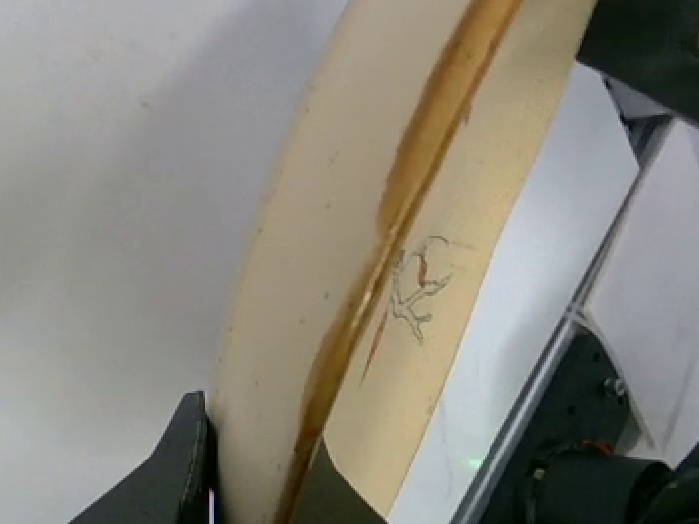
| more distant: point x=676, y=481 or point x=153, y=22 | Point x=676, y=481 |
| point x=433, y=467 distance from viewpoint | 37.1 cm |
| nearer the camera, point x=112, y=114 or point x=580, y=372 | Point x=112, y=114 |
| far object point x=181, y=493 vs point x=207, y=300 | Point x=207, y=300 |
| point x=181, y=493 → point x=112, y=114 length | 19.7 cm |
